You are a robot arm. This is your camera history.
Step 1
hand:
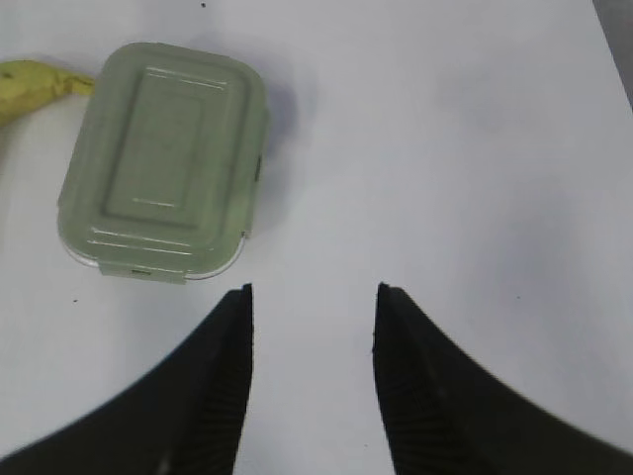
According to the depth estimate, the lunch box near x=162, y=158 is 278 millimetres from the camera.
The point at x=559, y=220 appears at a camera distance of 380 millimetres.
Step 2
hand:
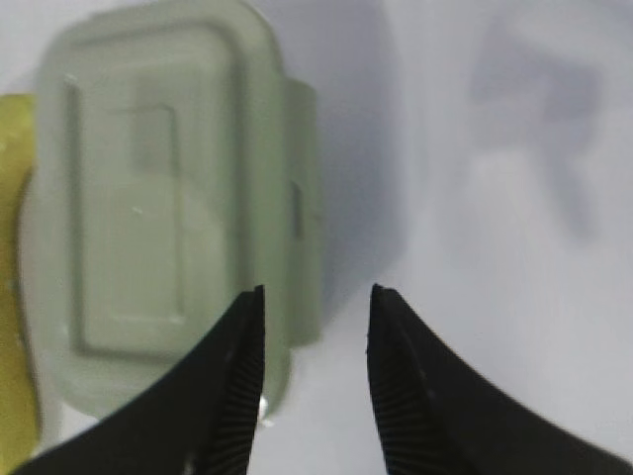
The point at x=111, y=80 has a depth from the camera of 166 millimetres.
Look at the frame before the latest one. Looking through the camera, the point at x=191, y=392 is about 75 millimetres away.
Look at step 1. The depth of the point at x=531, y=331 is 350 millimetres.
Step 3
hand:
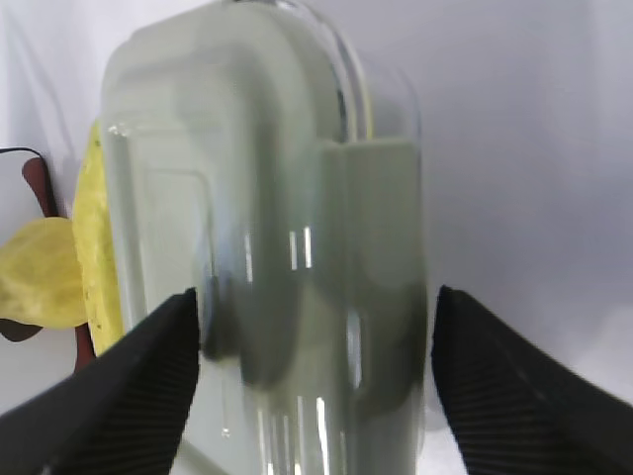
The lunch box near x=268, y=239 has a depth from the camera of 103 millimetres.
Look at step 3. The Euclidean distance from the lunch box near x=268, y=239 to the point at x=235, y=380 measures 39 millimetres.
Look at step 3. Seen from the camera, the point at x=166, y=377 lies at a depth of 97 millimetres.
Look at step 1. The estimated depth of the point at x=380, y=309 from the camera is 114 millimetres.
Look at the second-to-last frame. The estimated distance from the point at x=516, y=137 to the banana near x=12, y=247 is 249 millimetres.
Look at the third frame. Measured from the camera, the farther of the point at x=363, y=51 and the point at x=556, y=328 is the point at x=363, y=51.
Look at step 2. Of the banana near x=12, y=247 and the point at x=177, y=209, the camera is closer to the point at x=177, y=209.
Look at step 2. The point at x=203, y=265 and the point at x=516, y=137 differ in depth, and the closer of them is the point at x=203, y=265.
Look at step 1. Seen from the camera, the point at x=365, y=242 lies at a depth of 348 millimetres.
